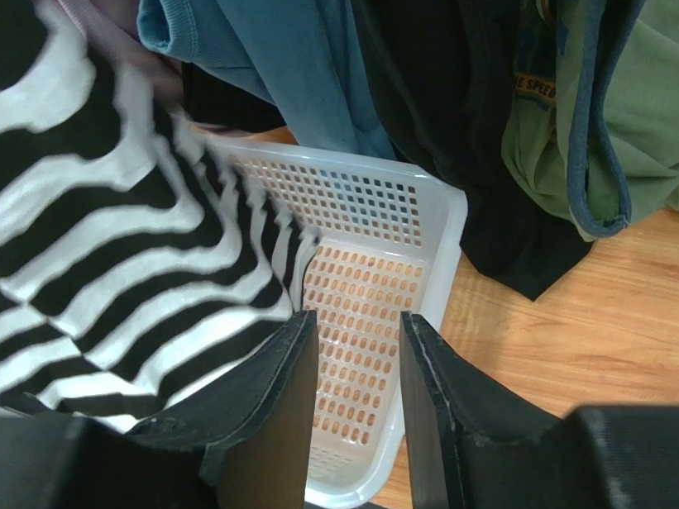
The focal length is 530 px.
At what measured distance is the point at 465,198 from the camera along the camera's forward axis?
0.41 m

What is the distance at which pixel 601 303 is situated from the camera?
0.45 metres

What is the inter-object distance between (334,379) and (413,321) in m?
0.36

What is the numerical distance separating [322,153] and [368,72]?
170mm

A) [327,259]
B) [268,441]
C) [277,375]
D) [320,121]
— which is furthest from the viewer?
[327,259]

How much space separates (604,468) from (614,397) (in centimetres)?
44.7

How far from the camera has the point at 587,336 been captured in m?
0.44

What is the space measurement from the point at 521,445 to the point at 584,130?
0.27m

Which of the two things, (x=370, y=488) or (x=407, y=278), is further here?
(x=407, y=278)

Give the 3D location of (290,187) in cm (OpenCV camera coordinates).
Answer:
(-4.6, -6.4, 51.5)

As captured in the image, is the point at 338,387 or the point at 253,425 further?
the point at 338,387

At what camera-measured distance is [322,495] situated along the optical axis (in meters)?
0.35

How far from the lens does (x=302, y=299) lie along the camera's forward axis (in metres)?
0.53

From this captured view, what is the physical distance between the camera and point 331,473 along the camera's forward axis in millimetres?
383

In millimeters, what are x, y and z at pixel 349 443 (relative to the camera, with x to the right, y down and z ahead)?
(9, 163, 456)

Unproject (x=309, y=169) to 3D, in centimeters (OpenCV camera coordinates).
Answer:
(-2.6, -7.6, 48.0)

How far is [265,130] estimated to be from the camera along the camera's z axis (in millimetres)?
482

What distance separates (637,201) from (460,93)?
0.555ft

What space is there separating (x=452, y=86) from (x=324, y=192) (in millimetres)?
209

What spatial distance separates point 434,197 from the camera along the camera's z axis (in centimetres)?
43.5

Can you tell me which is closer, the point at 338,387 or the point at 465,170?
the point at 465,170

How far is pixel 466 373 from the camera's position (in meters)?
0.10

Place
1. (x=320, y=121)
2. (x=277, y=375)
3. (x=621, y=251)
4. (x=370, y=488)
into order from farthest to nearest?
(x=621, y=251), (x=320, y=121), (x=370, y=488), (x=277, y=375)
